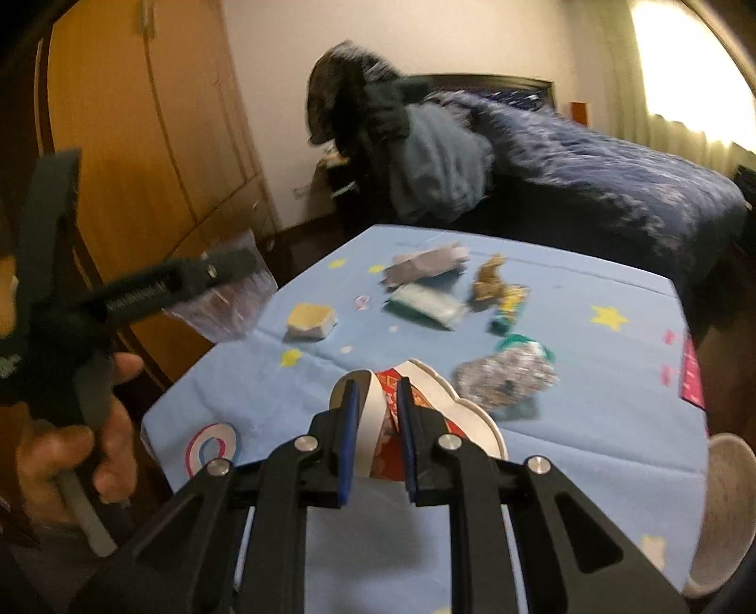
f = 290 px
Horizontal move in the image needed to bring the grey wrapper seen at (425,264) to the tan block seen at (311,321): left.
the depth move for the crumpled foil ball to reach the tan block seen at (311,321), relative to the camera, is farther
Pushing the grey wrapper seen at (425,264) to the crumpled foil ball moves it, in depth from the camera, closer
the depth move for the teal packet to reach the crumpled foil ball, relative to the camera, is closer
Since the teal packet won't move, the tan block seen at (311,321) must go to the right in the image to meet it.
